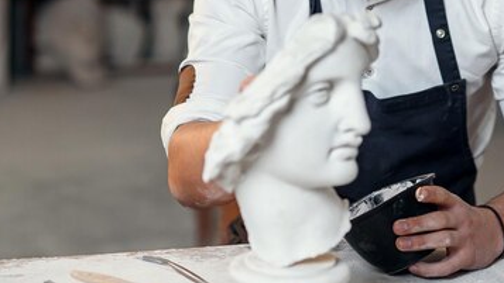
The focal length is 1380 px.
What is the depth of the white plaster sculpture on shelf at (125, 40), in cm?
669.5
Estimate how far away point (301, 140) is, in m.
1.698
